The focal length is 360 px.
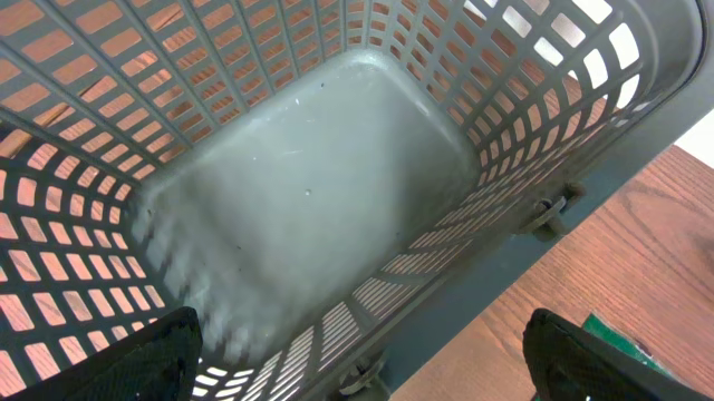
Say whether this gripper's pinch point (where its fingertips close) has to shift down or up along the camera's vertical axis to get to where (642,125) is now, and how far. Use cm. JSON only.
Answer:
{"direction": "up", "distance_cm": 6.8}

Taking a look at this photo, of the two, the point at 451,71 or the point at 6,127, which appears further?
the point at 451,71

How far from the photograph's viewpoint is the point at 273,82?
38.5cm

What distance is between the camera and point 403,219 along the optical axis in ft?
1.286

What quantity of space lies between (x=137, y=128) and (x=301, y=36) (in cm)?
17.6

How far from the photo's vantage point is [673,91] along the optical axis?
0.171 meters

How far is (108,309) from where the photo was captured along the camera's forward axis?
0.281 m

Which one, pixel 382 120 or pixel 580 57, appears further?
pixel 382 120

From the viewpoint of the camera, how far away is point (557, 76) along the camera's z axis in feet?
0.889

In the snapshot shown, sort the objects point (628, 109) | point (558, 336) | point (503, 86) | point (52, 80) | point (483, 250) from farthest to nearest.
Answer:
point (503, 86)
point (52, 80)
point (628, 109)
point (483, 250)
point (558, 336)

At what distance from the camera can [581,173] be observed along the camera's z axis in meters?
0.158

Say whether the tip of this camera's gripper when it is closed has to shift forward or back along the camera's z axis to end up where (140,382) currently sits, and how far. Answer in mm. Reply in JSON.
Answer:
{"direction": "back", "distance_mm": 20}

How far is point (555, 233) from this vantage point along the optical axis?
15.6 cm

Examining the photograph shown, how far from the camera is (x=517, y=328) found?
400mm

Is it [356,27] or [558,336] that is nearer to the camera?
[558,336]

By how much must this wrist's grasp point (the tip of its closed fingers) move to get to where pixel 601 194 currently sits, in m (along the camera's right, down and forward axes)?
(0.105, -0.037, 0.058)

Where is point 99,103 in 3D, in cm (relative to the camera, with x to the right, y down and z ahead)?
(-19.2, -7.3, 26.5)

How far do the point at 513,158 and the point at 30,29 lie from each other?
361 mm

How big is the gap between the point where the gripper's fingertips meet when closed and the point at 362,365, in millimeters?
52

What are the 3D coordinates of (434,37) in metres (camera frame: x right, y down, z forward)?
(0.072, -0.156, 0.343)

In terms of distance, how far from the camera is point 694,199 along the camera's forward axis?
1.463 feet

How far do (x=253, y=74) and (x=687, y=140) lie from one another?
1.744 ft

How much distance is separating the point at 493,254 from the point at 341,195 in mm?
255

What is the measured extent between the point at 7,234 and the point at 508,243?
0.304m

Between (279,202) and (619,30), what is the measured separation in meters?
0.318

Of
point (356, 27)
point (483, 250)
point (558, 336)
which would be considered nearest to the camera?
point (558, 336)

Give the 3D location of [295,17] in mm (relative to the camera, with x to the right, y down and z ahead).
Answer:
(-60, -172, 337)
